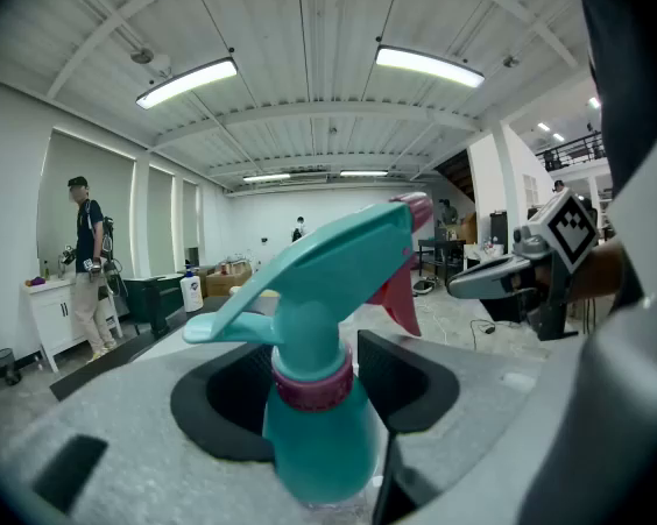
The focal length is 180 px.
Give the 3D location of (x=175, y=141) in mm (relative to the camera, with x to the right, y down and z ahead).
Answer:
(-2451, -1913, 1845)

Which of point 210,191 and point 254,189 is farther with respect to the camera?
point 254,189

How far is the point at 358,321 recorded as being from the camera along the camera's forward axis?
214.6 cm

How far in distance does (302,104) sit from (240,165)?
2.461 m

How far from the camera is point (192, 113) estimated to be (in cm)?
159.3

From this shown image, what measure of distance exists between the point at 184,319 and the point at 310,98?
110.07 inches

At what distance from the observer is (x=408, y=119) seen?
203.4 cm

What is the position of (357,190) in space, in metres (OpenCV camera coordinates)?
(0.905, -2.229, 5.152)

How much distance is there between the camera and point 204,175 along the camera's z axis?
340.0 cm

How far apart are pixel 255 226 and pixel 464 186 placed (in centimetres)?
640.5

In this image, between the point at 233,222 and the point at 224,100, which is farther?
the point at 233,222

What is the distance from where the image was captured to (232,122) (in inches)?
73.09

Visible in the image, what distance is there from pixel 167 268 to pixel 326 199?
450.6cm

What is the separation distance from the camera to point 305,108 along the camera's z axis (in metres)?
1.897

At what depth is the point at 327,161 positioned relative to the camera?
12.163ft

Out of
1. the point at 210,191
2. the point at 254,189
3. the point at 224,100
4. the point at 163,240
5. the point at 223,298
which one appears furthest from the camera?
the point at 254,189

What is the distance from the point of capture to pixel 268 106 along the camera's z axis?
1861mm
